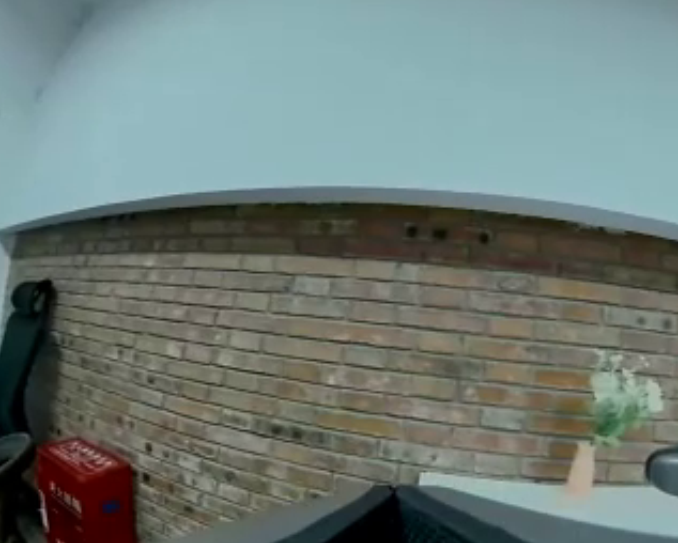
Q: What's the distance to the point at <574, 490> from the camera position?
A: About 50.0 cm.
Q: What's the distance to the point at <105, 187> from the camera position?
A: About 110.3 cm.
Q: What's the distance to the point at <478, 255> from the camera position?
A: About 78.8 cm.
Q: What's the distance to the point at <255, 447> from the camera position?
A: About 82.7 cm.
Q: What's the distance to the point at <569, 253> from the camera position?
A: About 71.6 cm.
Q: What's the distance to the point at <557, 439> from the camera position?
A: About 60.3 cm.
